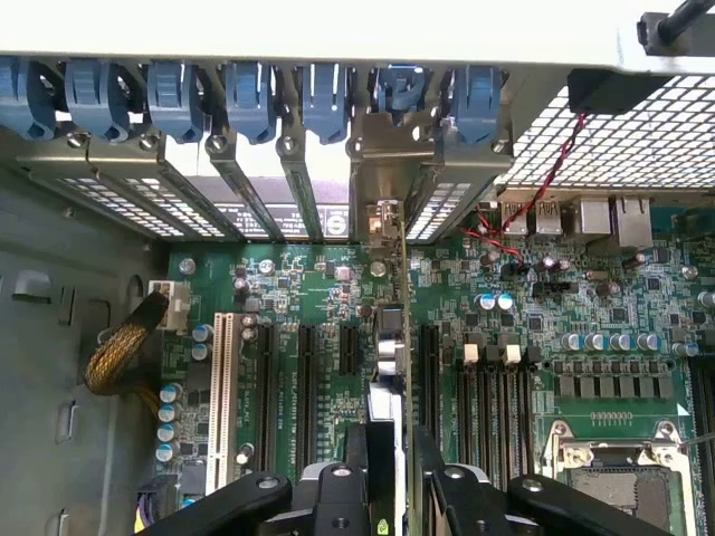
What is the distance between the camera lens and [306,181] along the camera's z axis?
0.148 m

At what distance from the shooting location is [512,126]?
0.430 ft

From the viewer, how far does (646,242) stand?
0.210m

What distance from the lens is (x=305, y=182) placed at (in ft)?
0.486

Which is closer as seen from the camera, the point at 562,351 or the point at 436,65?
the point at 436,65

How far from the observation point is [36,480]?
14.5cm

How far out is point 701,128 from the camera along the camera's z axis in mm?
147

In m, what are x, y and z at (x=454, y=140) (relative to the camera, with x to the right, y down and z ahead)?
(0.028, -0.039, 0.127)

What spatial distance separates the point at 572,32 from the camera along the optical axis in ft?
0.289

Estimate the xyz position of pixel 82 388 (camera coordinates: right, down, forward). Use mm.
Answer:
(-107, 45, 170)

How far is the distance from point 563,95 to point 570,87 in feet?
0.059

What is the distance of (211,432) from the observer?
0.689 ft

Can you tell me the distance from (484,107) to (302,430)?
17.2cm

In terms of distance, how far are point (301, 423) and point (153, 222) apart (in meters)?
0.119

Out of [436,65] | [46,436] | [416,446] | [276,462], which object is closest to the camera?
[436,65]

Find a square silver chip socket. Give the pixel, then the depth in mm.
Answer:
(609, 468), 219 mm

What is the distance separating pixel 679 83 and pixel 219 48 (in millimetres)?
123

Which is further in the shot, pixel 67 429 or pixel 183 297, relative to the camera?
pixel 183 297
